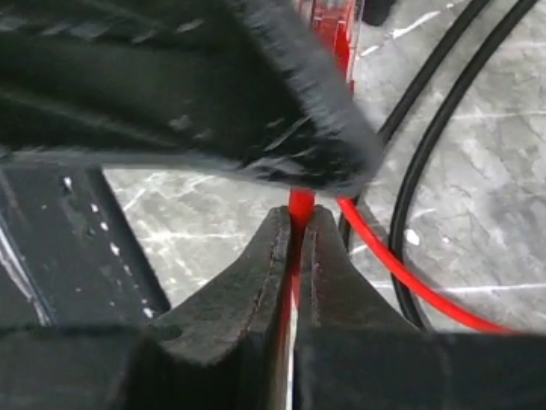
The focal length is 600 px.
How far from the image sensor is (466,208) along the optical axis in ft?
0.85

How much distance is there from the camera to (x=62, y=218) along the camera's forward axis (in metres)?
0.34

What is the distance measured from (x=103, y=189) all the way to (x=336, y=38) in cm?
24.1

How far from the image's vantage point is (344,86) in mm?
81

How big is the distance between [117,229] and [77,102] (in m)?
0.25

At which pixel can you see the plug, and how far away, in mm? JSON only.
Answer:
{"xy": [333, 14], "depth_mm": 110}

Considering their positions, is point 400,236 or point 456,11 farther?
point 400,236

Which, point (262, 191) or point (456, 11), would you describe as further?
point (262, 191)

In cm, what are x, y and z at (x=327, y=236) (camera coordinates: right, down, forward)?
(1.1, 0.6, 12.0)

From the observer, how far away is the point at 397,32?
0.831 ft

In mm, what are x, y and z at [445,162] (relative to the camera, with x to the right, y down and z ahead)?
(77, -19, 259)

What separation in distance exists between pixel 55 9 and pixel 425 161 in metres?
0.21

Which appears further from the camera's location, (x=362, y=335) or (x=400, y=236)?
(x=400, y=236)

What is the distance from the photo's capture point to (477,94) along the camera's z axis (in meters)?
0.25

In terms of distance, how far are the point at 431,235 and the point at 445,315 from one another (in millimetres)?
38

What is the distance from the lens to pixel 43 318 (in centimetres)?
35.5

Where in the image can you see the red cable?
(303, 200)

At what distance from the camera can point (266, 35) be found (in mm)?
70

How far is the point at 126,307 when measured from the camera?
1.103 ft
